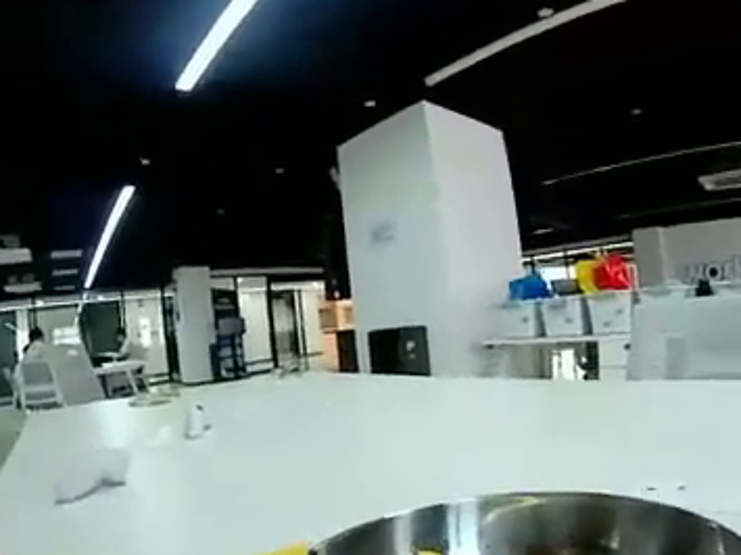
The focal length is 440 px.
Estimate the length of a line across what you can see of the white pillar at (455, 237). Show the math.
Physical span ≈ 142.8 cm
Endpoints: (346, 248), (517, 231)
Apparent span = √((517 − 346)² + (248 − 231)²) = 172 px
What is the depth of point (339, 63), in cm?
262.8
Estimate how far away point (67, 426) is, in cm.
96.3
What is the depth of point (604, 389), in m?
0.85
